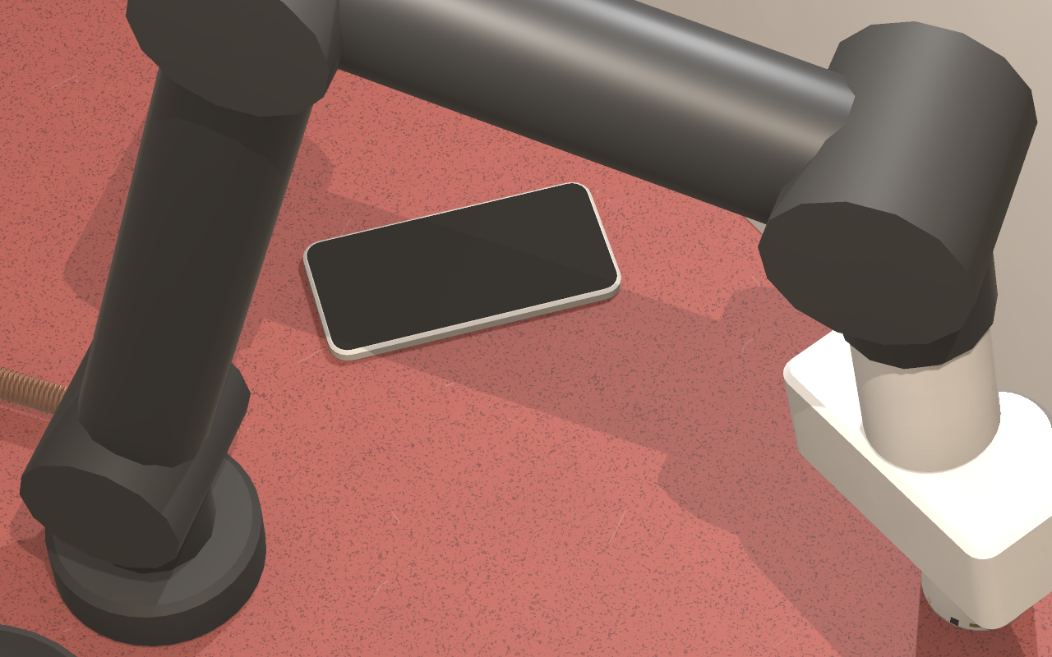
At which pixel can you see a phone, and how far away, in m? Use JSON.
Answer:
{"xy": [460, 271], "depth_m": 1.728}

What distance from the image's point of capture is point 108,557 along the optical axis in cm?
156.5

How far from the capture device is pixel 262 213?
1.34m

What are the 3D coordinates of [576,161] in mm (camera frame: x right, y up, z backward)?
(27, 88, -1778)

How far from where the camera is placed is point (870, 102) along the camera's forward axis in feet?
3.90

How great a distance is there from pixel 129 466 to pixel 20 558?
0.16 meters

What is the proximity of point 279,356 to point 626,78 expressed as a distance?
552mm

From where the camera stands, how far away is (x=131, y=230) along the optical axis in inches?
54.22

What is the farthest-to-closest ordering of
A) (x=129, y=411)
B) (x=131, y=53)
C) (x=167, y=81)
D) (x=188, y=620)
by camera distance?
(x=131, y=53) → (x=188, y=620) → (x=129, y=411) → (x=167, y=81)

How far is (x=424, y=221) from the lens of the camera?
1.75 meters

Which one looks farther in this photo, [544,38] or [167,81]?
[167,81]

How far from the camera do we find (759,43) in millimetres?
1986

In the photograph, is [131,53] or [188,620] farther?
[131,53]

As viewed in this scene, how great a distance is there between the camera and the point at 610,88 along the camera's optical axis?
119.3 cm

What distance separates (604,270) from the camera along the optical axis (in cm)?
172.6

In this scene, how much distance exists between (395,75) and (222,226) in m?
0.15

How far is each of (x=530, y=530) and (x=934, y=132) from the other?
517 mm

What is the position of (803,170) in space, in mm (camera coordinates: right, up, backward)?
(97, 55, -1186)
